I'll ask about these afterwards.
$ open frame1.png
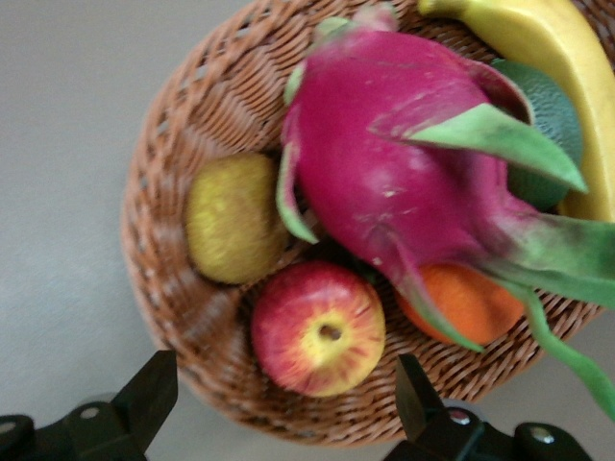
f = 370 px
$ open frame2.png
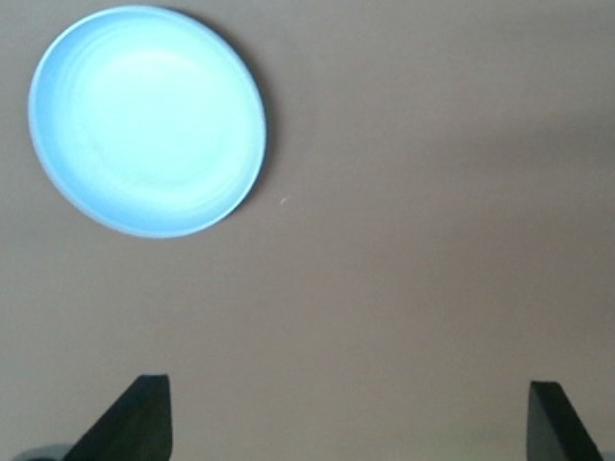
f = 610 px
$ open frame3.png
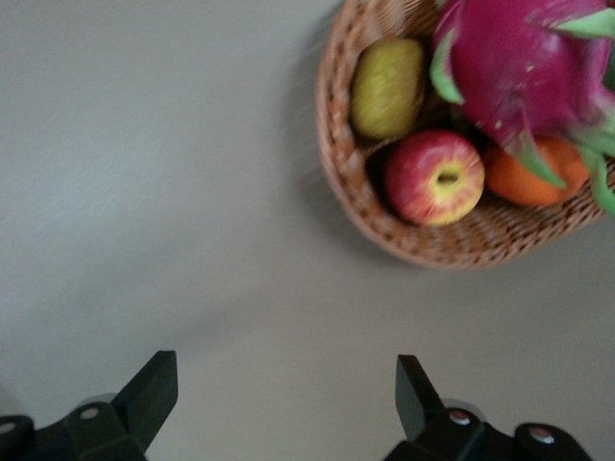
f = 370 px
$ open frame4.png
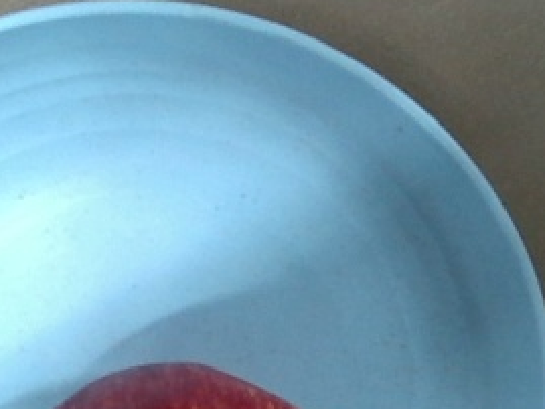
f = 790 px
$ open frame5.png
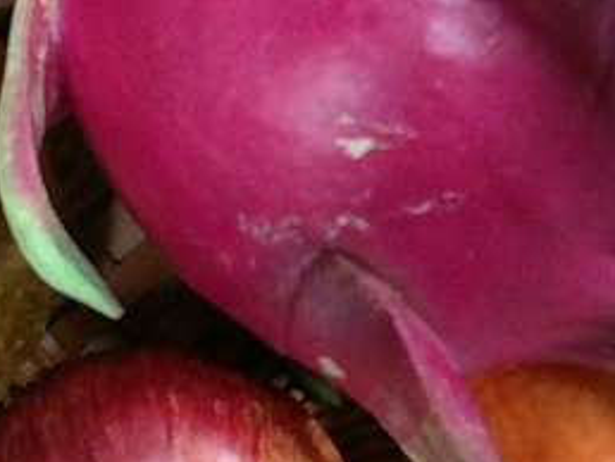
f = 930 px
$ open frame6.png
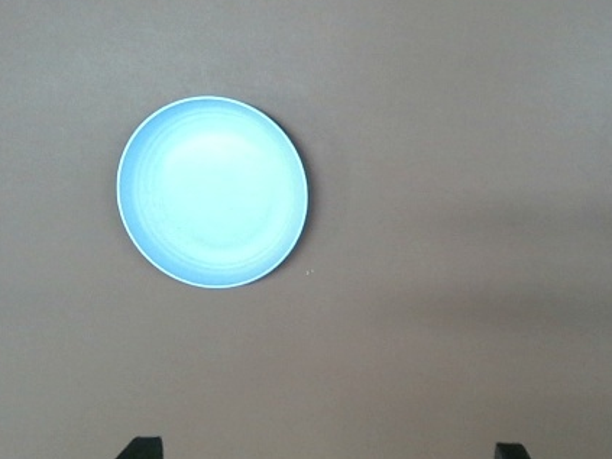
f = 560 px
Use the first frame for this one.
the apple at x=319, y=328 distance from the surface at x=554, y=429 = 4.2 in.
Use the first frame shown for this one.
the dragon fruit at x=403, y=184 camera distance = 5.7 in.
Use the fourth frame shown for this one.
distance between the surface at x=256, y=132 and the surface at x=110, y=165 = 1.4 in.
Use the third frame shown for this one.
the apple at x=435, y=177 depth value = 10.3 in.
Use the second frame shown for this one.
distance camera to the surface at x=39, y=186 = 23.3 in.
